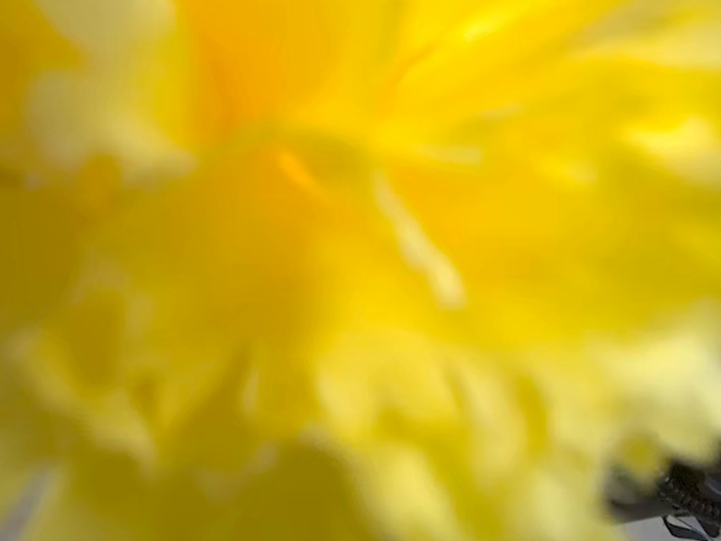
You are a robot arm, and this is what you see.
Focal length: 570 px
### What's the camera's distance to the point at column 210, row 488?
About 5.7 centimeters

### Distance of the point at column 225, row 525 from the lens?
About 5.8 centimeters

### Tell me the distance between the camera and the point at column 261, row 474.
About 5.8 centimeters

